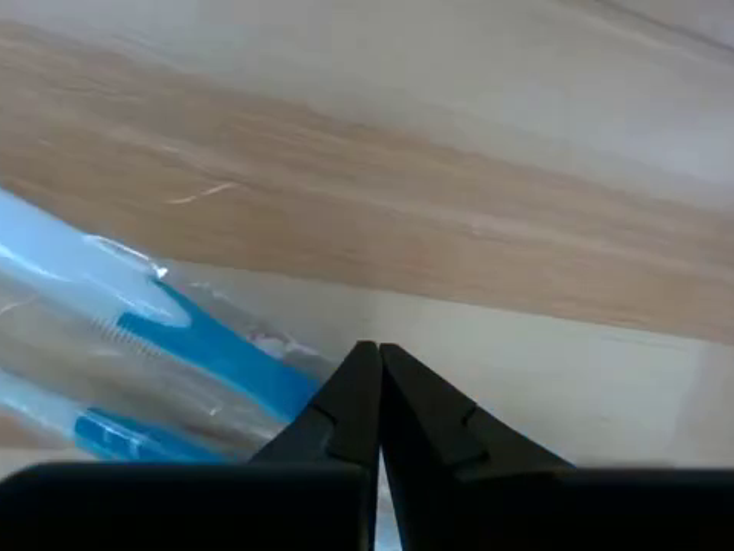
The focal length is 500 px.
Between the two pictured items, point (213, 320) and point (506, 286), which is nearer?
point (213, 320)

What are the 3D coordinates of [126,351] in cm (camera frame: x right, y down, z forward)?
(-4.8, 1.5, 9.5)

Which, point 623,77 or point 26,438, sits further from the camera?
point 623,77

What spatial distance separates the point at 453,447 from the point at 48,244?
3.05 inches

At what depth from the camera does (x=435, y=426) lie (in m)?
0.069

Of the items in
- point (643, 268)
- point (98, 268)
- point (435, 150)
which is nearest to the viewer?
point (98, 268)

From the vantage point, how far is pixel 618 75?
123 millimetres

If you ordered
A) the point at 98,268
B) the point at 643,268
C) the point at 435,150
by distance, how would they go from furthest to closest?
the point at 643,268
the point at 435,150
the point at 98,268

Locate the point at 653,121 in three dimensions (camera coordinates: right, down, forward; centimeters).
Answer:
(7.1, -3.8, 12.9)

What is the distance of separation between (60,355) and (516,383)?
10.6 cm

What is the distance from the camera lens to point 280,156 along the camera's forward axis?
10.0 centimetres

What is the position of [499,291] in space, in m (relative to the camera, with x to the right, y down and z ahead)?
(0.032, 0.004, 0.124)

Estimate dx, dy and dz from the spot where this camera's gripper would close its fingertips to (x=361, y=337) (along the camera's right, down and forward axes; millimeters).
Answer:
(-4, -5, 5)

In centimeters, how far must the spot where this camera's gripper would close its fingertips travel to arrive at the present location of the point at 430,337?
1.7

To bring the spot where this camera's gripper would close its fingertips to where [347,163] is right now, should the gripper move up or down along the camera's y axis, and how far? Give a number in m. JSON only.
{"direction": "up", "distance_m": 0.043}

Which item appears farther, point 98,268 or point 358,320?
point 358,320

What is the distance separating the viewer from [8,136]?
8.4 centimetres

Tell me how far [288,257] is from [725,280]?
0.126m

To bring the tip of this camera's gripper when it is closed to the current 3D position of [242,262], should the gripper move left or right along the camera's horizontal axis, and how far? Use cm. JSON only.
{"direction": "left", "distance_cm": 2.9}

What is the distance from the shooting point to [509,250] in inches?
4.83

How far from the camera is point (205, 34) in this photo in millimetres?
92

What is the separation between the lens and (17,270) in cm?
8.6

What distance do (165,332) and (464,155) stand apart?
0.075 metres

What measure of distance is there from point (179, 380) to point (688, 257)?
0.446 ft

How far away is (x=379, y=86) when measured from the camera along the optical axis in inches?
4.11

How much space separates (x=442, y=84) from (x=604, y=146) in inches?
1.81

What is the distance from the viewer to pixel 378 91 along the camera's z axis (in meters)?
0.105
